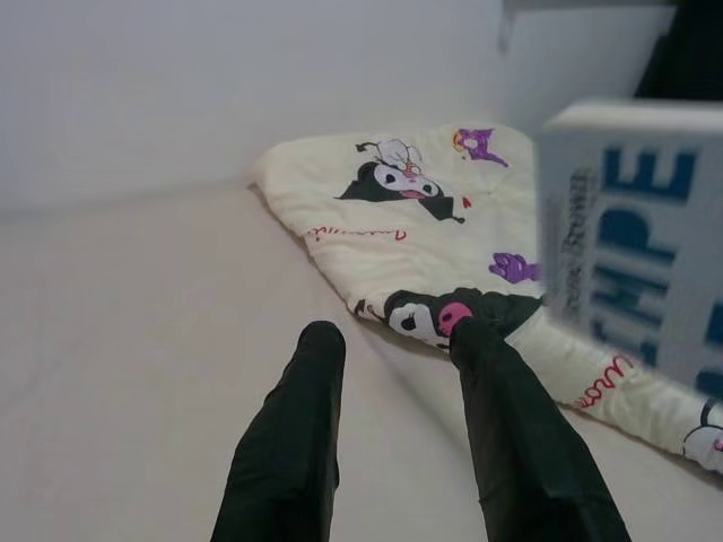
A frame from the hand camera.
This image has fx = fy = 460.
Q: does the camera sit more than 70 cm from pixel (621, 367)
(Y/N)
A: N
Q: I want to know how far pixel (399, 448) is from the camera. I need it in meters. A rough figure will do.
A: Approx. 0.47 m
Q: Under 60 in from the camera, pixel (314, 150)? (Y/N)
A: Y
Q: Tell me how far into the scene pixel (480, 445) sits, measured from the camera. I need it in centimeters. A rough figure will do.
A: Approx. 8 cm
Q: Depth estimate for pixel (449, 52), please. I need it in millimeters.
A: Approx. 881 mm
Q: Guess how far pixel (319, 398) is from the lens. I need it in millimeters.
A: Approx. 74 mm
